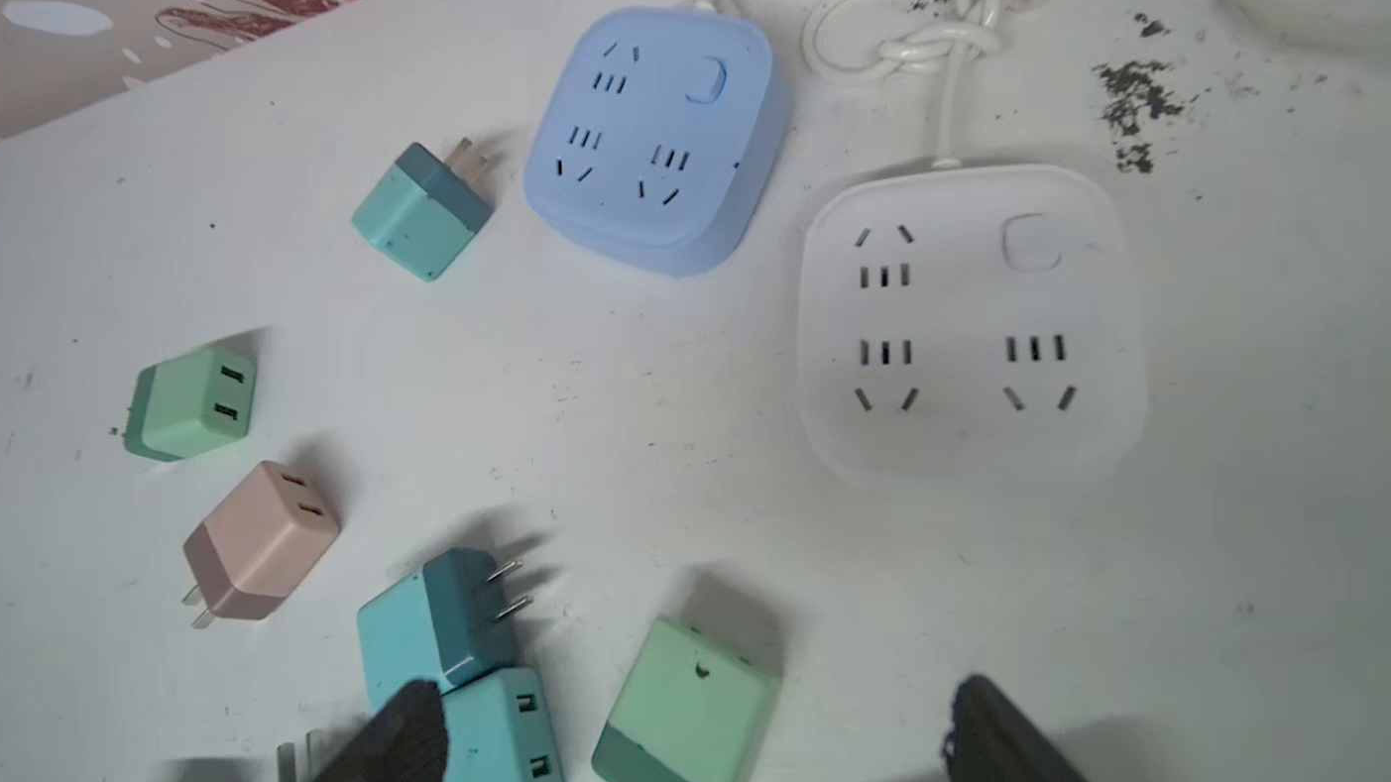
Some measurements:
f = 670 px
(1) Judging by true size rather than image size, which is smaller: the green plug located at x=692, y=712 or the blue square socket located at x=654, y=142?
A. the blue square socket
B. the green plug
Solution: B
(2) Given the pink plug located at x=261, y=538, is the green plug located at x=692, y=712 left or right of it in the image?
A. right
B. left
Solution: A
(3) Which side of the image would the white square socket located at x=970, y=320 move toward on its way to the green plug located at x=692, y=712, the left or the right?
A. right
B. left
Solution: B
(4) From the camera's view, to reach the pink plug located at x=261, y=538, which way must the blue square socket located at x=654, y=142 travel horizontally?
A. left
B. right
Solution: A
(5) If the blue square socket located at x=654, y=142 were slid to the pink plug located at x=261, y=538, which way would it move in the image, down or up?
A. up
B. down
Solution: B
